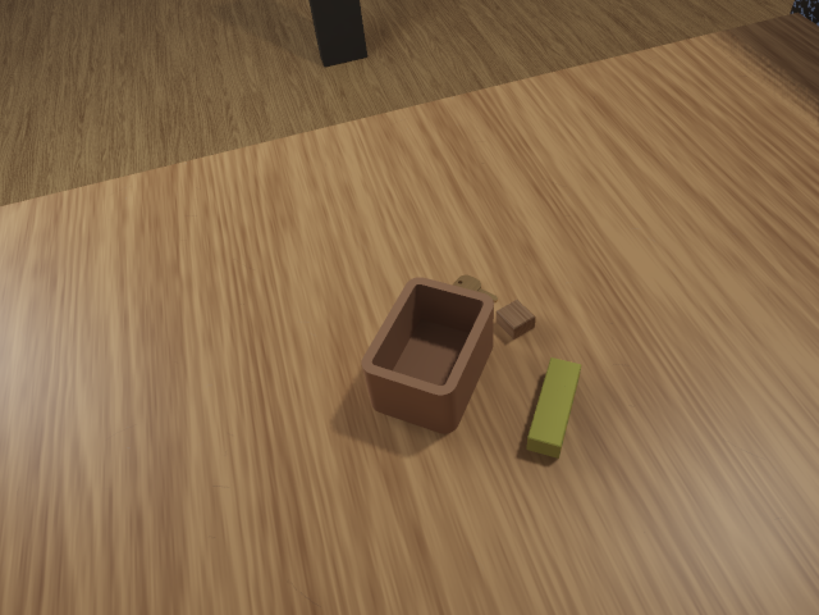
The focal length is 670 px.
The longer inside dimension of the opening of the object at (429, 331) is 84 mm.
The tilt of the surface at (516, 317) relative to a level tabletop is 1°.
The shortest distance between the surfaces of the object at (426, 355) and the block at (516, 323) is 14 mm.
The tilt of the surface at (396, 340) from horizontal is 90°.
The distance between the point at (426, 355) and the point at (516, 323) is 78 mm.
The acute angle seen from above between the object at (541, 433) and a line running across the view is 70°.
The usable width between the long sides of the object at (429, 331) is 58 mm.
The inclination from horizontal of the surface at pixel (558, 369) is 0°.
